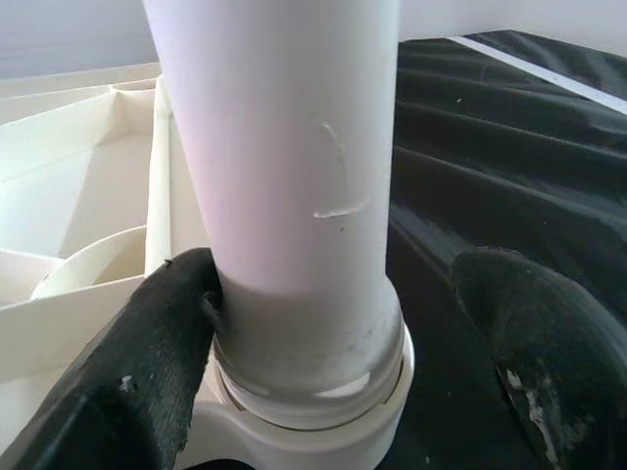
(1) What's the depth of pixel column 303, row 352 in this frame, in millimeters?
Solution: 82 millimeters.
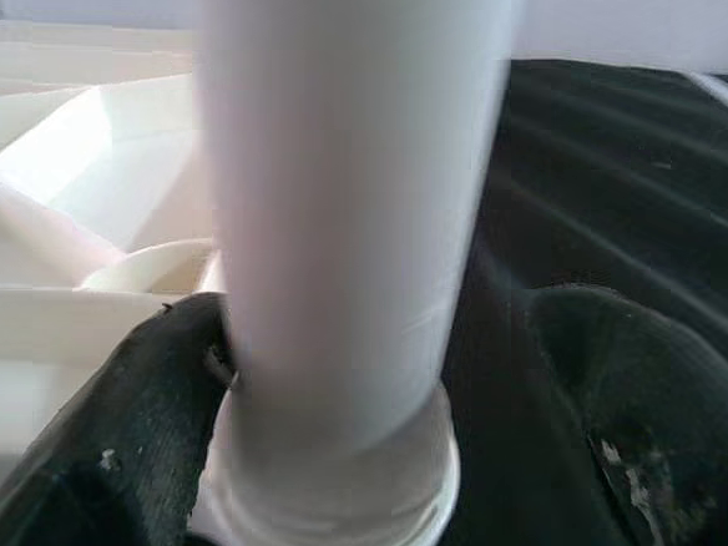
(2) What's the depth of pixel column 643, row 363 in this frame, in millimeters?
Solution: 74 millimeters.
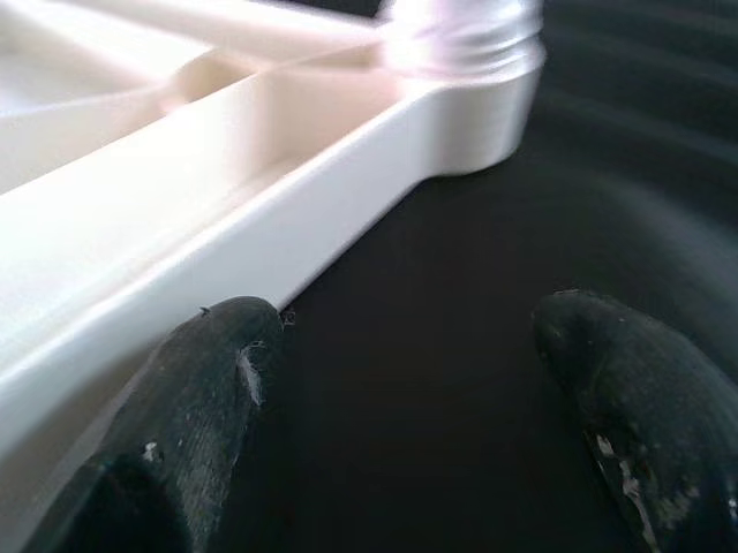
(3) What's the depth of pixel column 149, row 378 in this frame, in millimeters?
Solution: 65 millimeters.
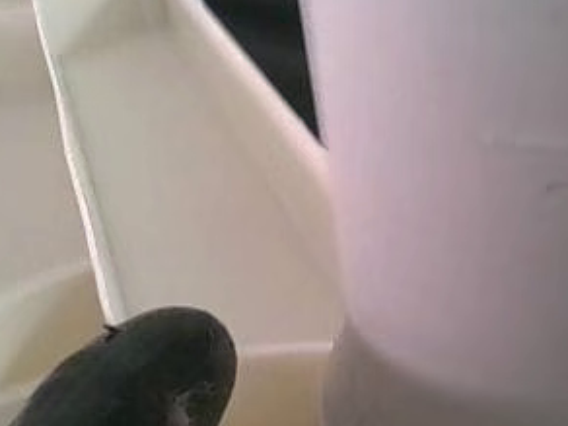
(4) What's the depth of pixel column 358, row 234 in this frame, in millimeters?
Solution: 69 millimeters.
